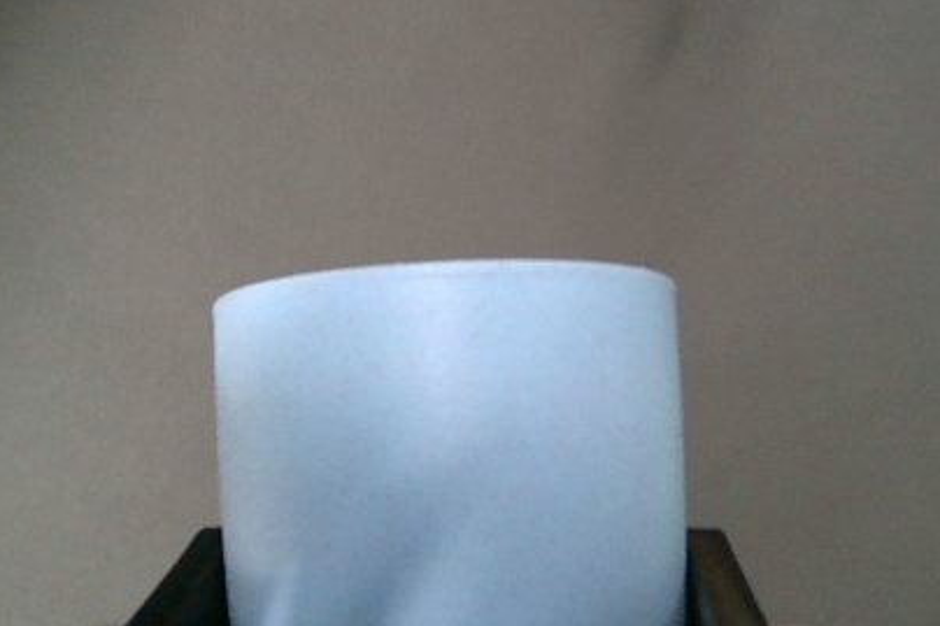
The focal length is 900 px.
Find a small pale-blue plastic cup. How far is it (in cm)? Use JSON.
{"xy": [454, 434], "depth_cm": 10.9}
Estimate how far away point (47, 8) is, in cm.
50.6
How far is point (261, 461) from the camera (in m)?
0.12
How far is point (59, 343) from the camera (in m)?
0.55
